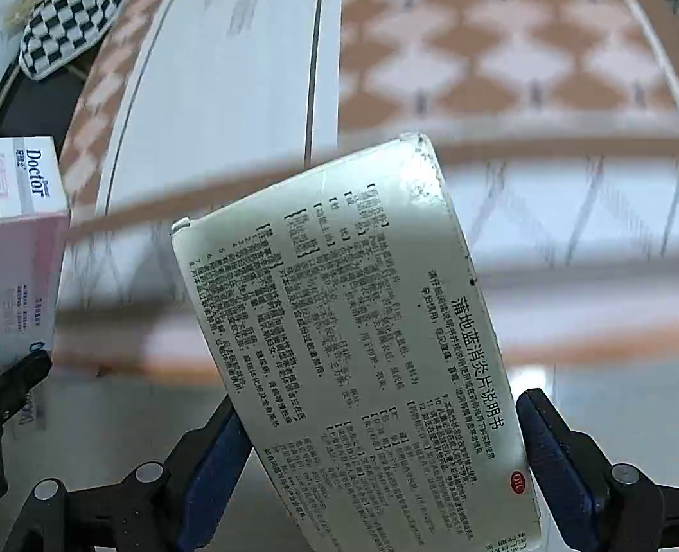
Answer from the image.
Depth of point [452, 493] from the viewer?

About 0.093 metres from the camera.

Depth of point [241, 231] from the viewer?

About 0.095 metres from the camera.

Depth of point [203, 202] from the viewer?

About 0.289 metres from the camera.

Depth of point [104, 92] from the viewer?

About 0.390 metres from the camera.

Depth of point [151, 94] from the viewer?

About 0.347 metres from the camera.

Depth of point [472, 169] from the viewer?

About 0.226 metres from the camera.

